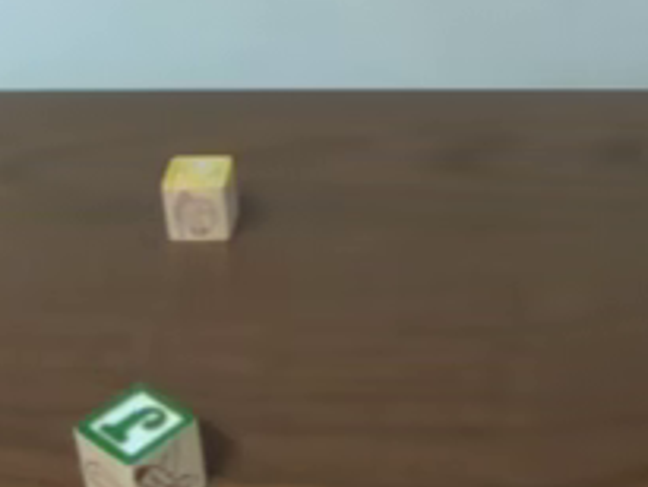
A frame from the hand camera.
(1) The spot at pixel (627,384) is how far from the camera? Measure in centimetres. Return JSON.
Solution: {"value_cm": 38.7}
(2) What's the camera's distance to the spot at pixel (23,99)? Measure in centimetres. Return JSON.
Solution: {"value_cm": 63.8}
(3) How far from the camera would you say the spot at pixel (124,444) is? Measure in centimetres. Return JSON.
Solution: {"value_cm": 32.9}
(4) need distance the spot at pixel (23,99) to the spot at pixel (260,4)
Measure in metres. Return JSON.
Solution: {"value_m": 0.160}
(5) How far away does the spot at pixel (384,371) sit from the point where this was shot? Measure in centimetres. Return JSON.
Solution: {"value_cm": 40.0}
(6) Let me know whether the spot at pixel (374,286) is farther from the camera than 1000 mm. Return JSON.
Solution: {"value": false}
